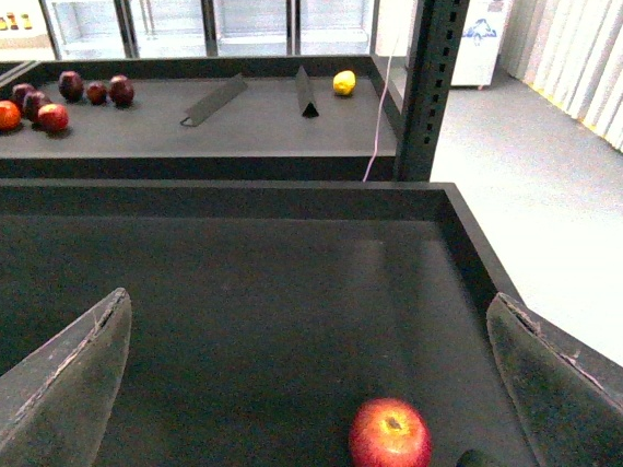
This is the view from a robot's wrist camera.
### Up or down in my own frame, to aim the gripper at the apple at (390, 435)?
You'd move down.

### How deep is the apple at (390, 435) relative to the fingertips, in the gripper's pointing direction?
Something like 17.4 cm.

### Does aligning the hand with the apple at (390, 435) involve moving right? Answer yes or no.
Yes

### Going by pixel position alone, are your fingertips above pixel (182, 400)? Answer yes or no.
Yes.

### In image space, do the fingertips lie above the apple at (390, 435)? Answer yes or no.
Yes.

